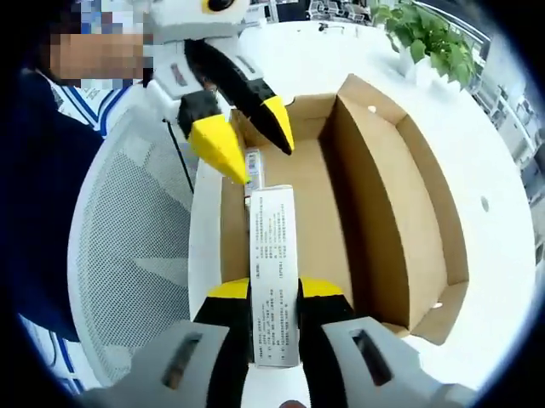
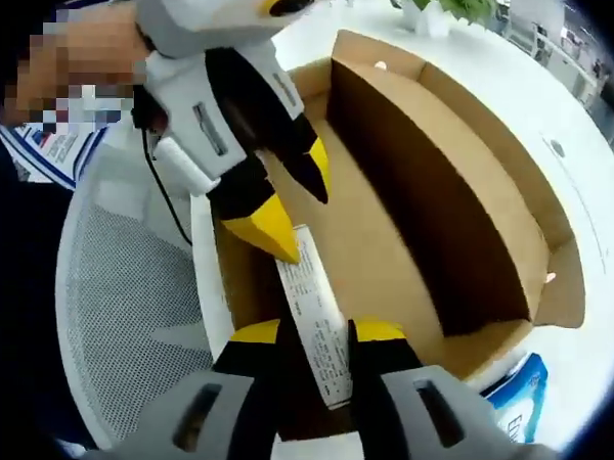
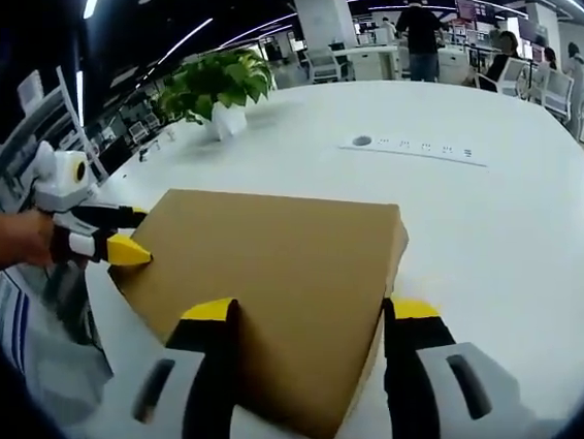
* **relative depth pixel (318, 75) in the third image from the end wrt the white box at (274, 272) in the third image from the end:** 0.291 m.
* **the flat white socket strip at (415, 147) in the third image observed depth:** 0.336 m.
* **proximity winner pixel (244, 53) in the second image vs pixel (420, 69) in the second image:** Pixel (244, 53) in the second image.
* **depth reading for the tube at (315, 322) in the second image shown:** 0.116 m.
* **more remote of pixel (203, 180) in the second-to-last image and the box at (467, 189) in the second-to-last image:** The box at (467, 189) in the second-to-last image.
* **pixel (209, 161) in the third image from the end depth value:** 0.102 m.
